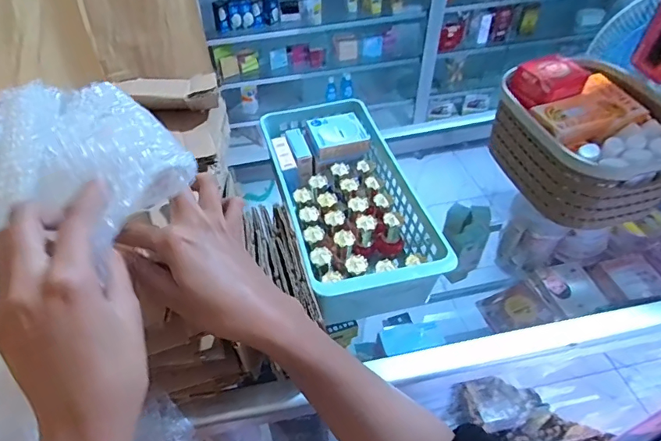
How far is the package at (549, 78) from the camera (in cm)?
56.3
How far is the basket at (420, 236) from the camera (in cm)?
54.2
